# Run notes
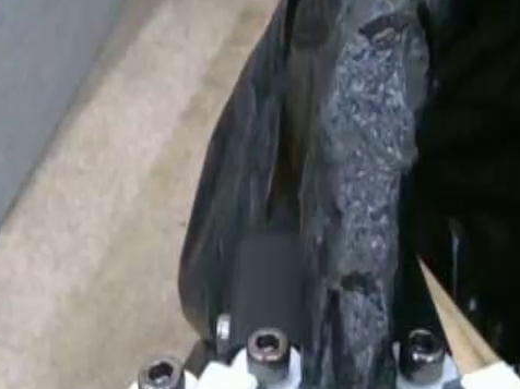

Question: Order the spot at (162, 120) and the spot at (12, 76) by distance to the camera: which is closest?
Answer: The spot at (12, 76).

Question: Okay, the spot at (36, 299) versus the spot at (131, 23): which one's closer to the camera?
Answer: The spot at (36, 299).

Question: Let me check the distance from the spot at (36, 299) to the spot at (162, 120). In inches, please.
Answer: 9.6 inches.

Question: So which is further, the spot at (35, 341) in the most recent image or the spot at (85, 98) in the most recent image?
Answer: The spot at (85, 98) in the most recent image.

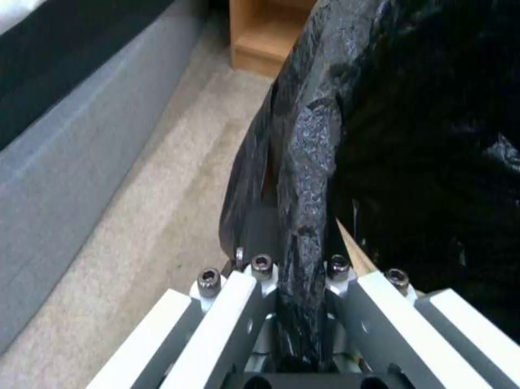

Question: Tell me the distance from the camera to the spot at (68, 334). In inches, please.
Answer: 17.4 inches.

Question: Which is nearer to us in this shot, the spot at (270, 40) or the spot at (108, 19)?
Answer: The spot at (108, 19).

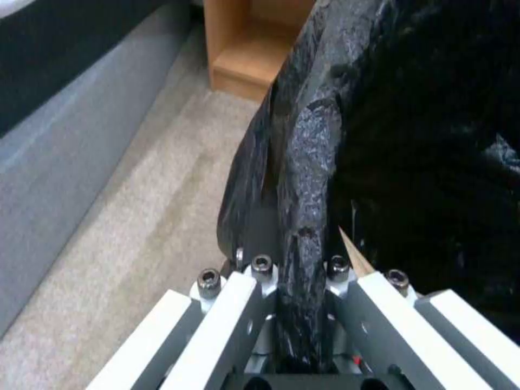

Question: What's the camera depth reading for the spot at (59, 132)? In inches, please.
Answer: 18.3 inches.

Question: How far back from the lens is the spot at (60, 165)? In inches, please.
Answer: 18.9 inches.

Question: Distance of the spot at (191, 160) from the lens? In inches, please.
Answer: 26.2 inches.

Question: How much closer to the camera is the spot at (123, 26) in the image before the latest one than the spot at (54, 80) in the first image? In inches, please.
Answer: 5.2 inches.

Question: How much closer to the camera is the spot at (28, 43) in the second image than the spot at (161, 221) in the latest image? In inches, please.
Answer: 7.4 inches.

